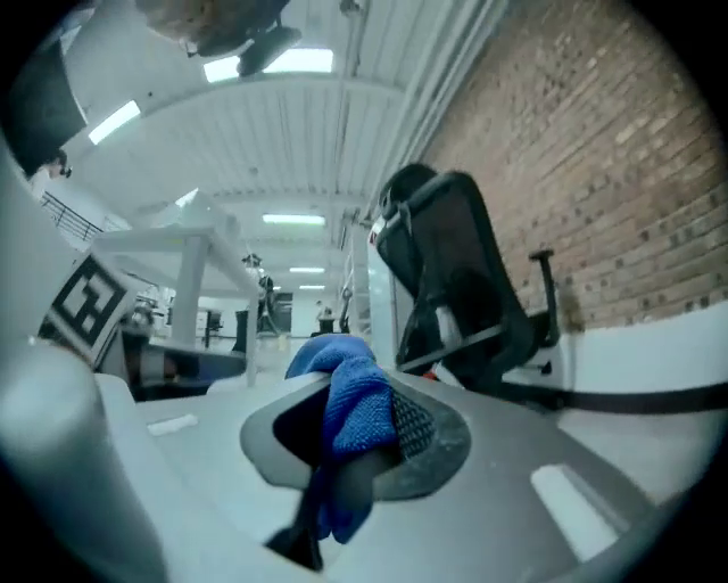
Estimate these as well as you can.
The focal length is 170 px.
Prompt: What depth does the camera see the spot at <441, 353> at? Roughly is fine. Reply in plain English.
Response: The spot at <441, 353> sits 41 cm from the camera.

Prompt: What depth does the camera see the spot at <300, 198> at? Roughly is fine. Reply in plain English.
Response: The spot at <300, 198> sits 281 cm from the camera.

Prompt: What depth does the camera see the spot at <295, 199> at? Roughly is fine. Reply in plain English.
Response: The spot at <295, 199> sits 279 cm from the camera.

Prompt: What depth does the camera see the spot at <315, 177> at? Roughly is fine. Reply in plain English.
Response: The spot at <315, 177> sits 254 cm from the camera.

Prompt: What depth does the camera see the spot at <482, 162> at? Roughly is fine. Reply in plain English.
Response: The spot at <482, 162> sits 96 cm from the camera.

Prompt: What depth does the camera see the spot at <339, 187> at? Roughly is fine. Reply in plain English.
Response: The spot at <339, 187> sits 282 cm from the camera.

